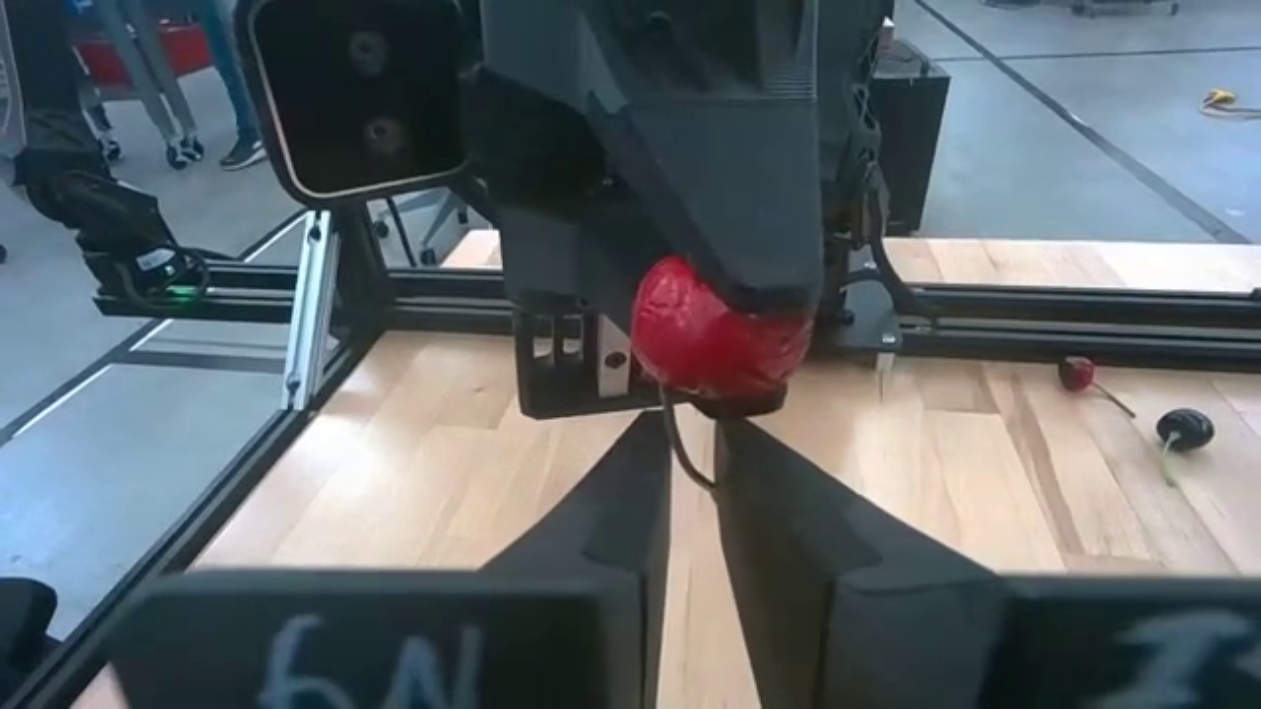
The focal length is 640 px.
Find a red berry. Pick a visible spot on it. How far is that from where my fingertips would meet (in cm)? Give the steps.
Where the fingertips would meet: pixel (694, 460), depth ≈ 10.9 cm
Red berry: pixel (720, 353), depth ≈ 8.1 cm
Ahead = object depth - fingertip depth = 8.1 - 10.9 = -2.8 cm
Right of the fingertips ≈ 0.1 cm
Down from the fingertips ≈ -1.8 cm
Total distance = √(ahead² + right² + down²) = √((-2.8)² + 0.1² + (-1.8)²) = 3.3 cm
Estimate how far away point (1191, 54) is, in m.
4.15
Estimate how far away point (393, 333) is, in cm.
55.4
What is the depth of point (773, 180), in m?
0.09
